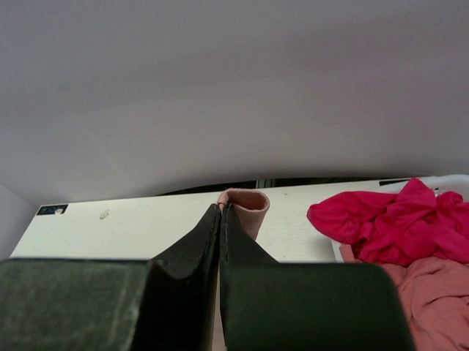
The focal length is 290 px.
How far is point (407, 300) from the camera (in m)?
0.383
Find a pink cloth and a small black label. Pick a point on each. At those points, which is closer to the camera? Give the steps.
Pink cloth: pixel (401, 228), depth ≈ 48.4 cm
Small black label: pixel (56, 208), depth ≈ 88.2 cm
Compare the depths: 48.4 < 88.2
Closer: pink cloth
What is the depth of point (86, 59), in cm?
52.2
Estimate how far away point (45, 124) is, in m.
0.654
